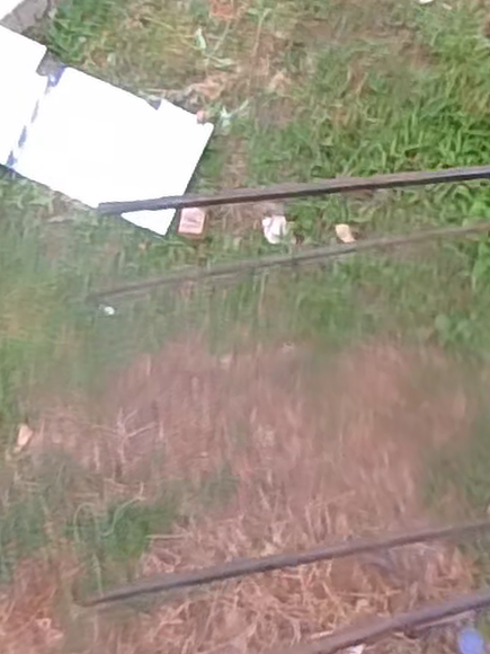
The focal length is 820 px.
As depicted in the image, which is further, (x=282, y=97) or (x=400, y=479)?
(x=282, y=97)

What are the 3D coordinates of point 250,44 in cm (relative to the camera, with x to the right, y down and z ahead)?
(1.0, -48.2, 134.8)

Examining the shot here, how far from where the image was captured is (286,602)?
1135 millimetres

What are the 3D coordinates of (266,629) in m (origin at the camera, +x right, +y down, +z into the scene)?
(0.032, 0.392, 1.134)

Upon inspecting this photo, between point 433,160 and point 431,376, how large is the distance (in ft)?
1.088

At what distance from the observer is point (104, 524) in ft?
3.813

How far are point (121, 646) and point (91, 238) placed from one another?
1.875ft

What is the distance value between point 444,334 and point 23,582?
26.13 inches

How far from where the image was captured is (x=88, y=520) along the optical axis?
1.164m

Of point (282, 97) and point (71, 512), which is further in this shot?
point (282, 97)

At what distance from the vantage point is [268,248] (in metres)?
1.268

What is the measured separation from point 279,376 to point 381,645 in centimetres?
38.3

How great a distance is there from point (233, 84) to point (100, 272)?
0.384 meters

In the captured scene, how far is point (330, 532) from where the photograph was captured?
115.0 cm

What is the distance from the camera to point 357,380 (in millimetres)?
1222

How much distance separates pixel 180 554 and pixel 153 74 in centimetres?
75.0

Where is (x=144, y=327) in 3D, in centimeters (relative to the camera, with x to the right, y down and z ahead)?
(-15.0, -0.3, 126.7)

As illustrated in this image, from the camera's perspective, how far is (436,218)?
1225 mm

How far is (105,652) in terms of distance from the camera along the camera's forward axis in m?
1.130

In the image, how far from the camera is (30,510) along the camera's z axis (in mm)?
1168
